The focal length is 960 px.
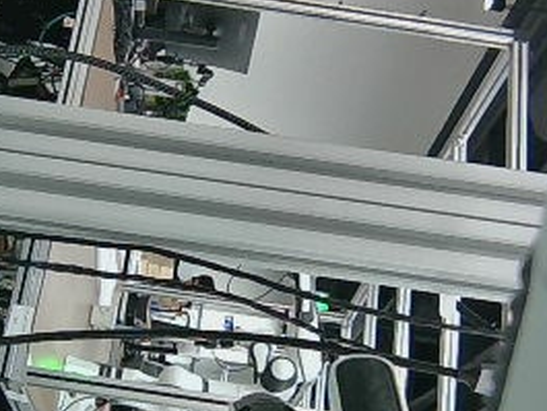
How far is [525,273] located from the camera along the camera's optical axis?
102mm

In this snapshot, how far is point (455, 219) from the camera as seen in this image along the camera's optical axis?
0.47 metres

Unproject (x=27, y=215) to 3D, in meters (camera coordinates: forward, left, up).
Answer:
(0.455, 0.118, -0.005)

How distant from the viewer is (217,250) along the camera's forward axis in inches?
18.09

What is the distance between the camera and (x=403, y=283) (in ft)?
1.56

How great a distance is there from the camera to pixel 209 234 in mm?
458

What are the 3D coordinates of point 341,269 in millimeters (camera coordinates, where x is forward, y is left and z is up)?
(468, -33, -31)

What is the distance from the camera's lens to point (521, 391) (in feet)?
0.31

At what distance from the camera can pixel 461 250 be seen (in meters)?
0.47

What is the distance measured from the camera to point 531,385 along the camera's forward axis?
94mm

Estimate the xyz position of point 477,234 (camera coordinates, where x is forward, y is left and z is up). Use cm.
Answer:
(47.2, -9.8, -1.4)

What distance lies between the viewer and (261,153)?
0.48m
